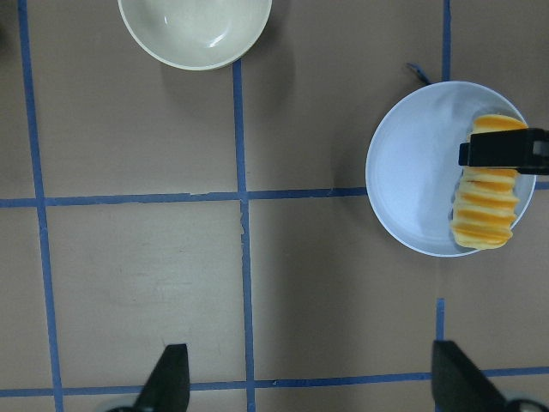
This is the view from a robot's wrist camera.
To center the bread on the gripper's axis, what sideways and vertical motion is required? No need to be exact. Write numbers in words.
Answer: right two hundred eleven millimetres; up sixteen millimetres
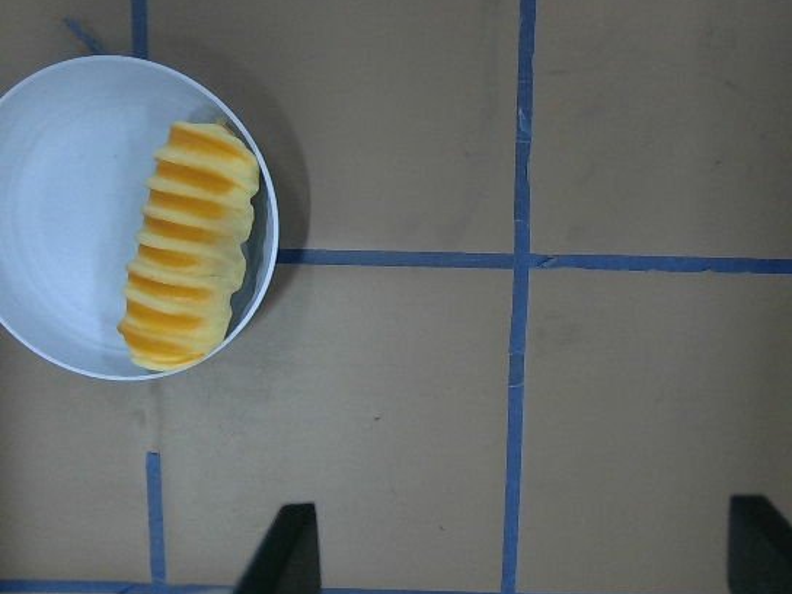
To center the bread on the gripper's axis, what sideways and vertical motion is required? No need to be exact. Write numbers in words.
Answer: left one hundred seventy-five millimetres; up thirty-five millimetres
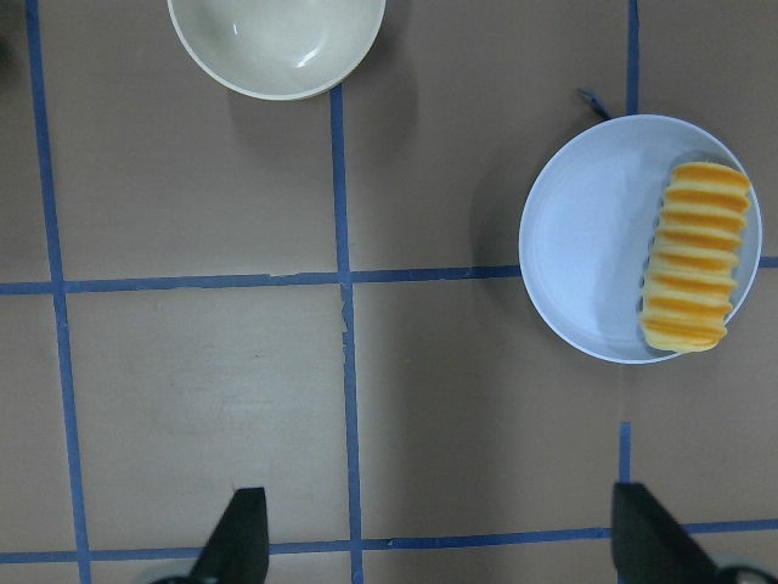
To center the bread on the gripper's axis, what sideways and vertical motion is required? No need to be exact. Write numbers in words.
Answer: right two hundred fifteen millimetres; up thirty-three millimetres
